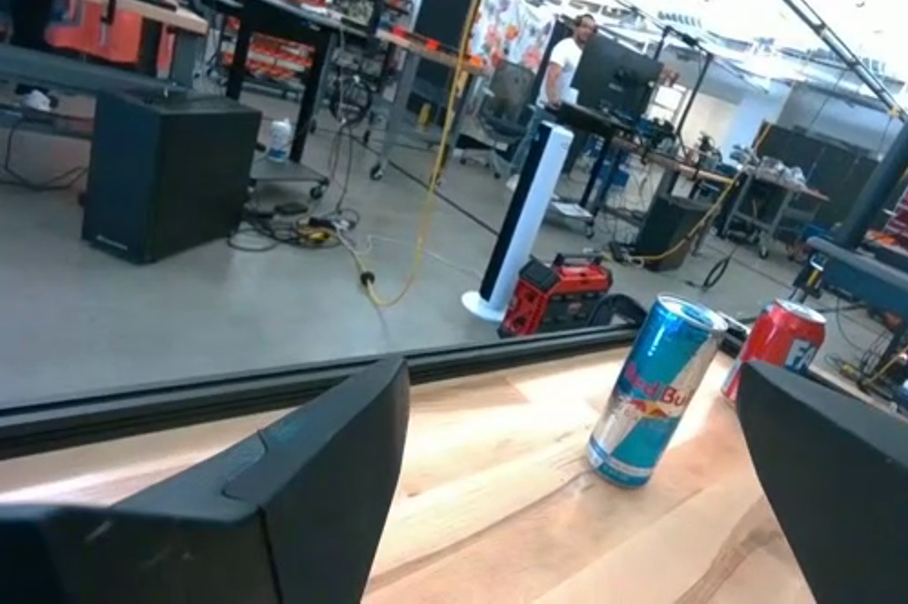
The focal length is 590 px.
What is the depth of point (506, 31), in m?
4.735
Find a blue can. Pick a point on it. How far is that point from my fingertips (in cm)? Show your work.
Where the fingertips would meet: at (576, 385), depth ≈ 11.0 cm
Blue can: at (654, 392), depth ≈ 39.2 cm
Forward = object depth − fingertip depth = 39.2 − 11.0 = 28.2 cm
Right of the fingertips ≈ 7.8 cm
Down from the fingertips ≈ 5.4 cm
Distance = √(forward² + right² + down²) = √(28.2² + 7.8² + 5.4²) = 29.8 cm
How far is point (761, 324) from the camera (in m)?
0.593
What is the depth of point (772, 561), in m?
0.398
